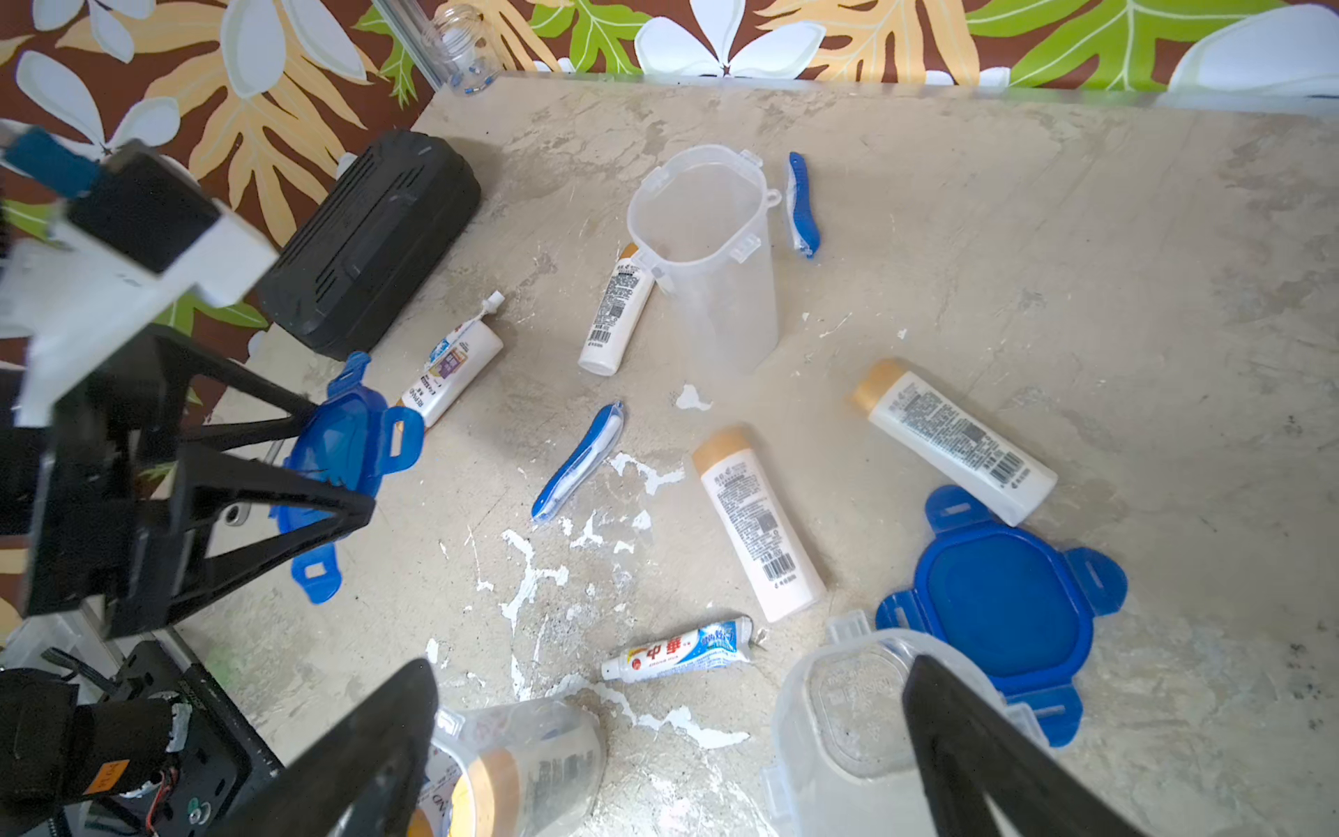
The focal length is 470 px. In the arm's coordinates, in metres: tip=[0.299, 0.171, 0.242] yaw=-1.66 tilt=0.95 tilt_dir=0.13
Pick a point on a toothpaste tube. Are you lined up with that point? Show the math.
Toothpaste tube: at (713, 646)
Where the gripper would land, going straight down: (774, 671)
Offset right in the picture ≈ -0.035 m
Offset up in the picture ≈ 0.013 m
Picture right, in the arm's axes = (cos(yaw), sin(yaw)) = (cos(-1.66), sin(-1.66)) = (-0.089, -0.996)
Picture up, in the arm's axes = (-sin(yaw), cos(yaw)) = (0.996, -0.089)
Move = offset right × picture right + offset up × picture up = -0.035 × (-0.089, -0.996) + 0.013 × (0.996, -0.089) = (0.016, 0.034) m
New position = tip + move = (0.299, 0.171) + (0.016, 0.034) = (0.315, 0.205) m
Length of the move = √(0.016² + 0.034²) = 0.038 m
Lined up (within 0.02 m)? 0.038 ≥ 0.02, so no
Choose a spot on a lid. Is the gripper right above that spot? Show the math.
Lid: at (1006, 597)
Where the gripper would land, going straight down: (774, 671)
Offset right in the picture ≈ 0.134 m
Offset up in the picture ≈ 0.037 m
Picture right, in the arm's axes = (cos(yaw), sin(yaw)) = (cos(-1.66), sin(-1.66)) = (-0.089, -0.996)
Picture up, in the arm's axes = (-sin(yaw), cos(yaw)) = (0.996, -0.089)
Move = offset right × picture right + offset up × picture up = 0.134 × (-0.089, -0.996) + 0.037 × (0.996, -0.089) = (0.025, -0.137) m
New position = tip + move = (0.299, 0.171) + (0.025, -0.137) = (0.324, 0.034) m
Length of the move = √(0.025² + (-0.137)²) = 0.139 m
Lined up (within 0.02 m)? 0.139 ≥ 0.02, so no
